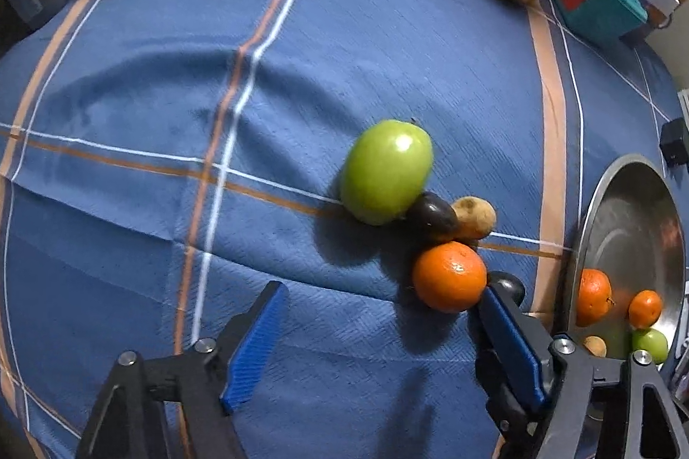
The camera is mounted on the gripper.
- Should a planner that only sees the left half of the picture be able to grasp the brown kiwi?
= no
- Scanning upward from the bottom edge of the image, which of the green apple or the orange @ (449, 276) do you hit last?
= the green apple
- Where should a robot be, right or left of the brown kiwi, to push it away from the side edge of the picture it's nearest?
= right
